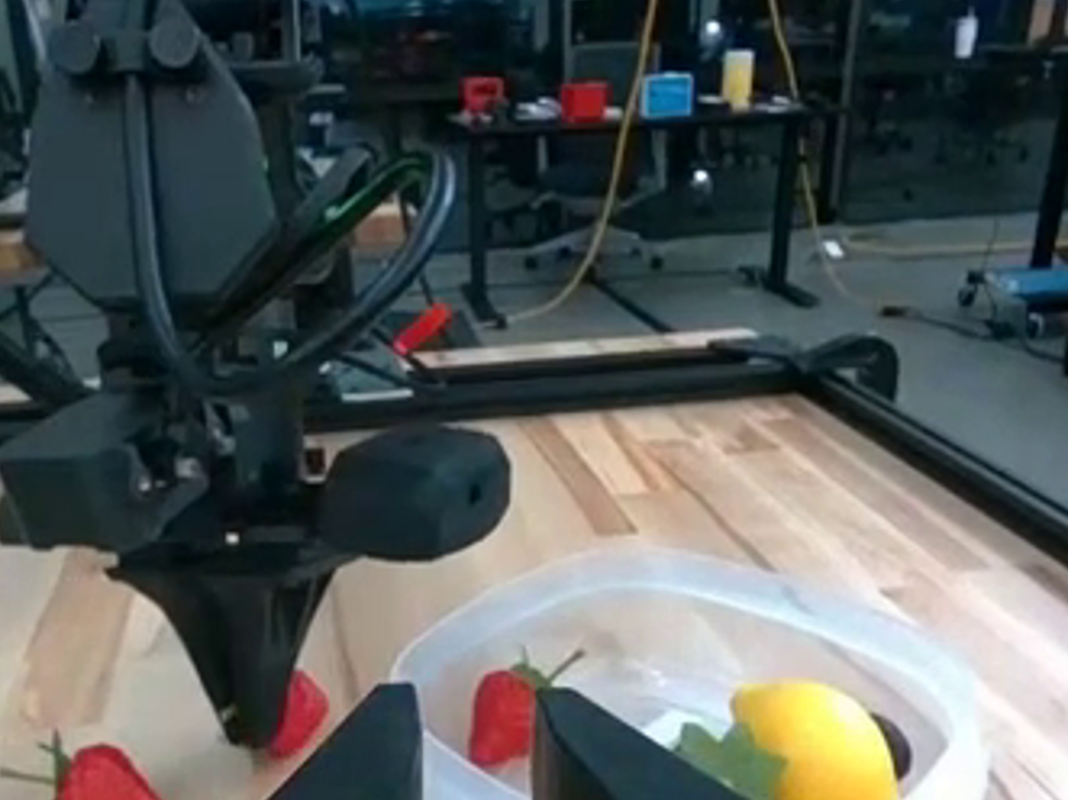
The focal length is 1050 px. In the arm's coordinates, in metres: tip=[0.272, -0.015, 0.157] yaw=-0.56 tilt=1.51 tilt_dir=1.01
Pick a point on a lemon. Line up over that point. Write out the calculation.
Lemon: pixel (817, 753)
Going straight down, the gripper lands: below the image
Gap right in the image ≈ 0.109 m
Gap up in the image ≈ 0.173 m
Image right, in the arm's axes = (cos(yaw), sin(yaw)) = (cos(-0.56), sin(-0.56)) = (0.847, -0.531)
Image up, in the arm's axes = (-sin(yaw), cos(yaw)) = (0.531, 0.847)
Move = gap right · image right + gap up · image up = 0.109 · (0.847, -0.531) + 0.173 · (0.531, 0.847) = (0.184, 0.089) m
New position = tip + move = (0.272, -0.015) + (0.184, 0.089) = (0.456, 0.074) m
Length of the move = √(0.184² + 0.089²) = 0.204 m
Lined up already (within 0.02 m)? 0.204 ≥ 0.02, so no
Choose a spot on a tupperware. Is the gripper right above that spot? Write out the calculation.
Tupperware: pixel (653, 637)
Going straight down, the gripper lands: below the image
Gap right in the image ≈ 0.084 m
Gap up in the image ≈ 0.286 m
Image right, in the arm's axes = (cos(yaw), sin(yaw)) = (cos(-0.56), sin(-0.56)) = (0.847, -0.531)
Image up, in the arm's axes = (-sin(yaw), cos(yaw)) = (0.531, 0.847)
Move = gap right · image right + gap up · image up = 0.084 · (0.847, -0.531) + 0.286 · (0.531, 0.847) = (0.223, 0.198) m
New position = tip + move = (0.272, -0.015) + (0.223, 0.198) = (0.495, 0.183) m
Length of the move = √(0.223² + 0.198²) = 0.298 m
Lined up (within 0.02 m)? 0.298 ≥ 0.02, so no
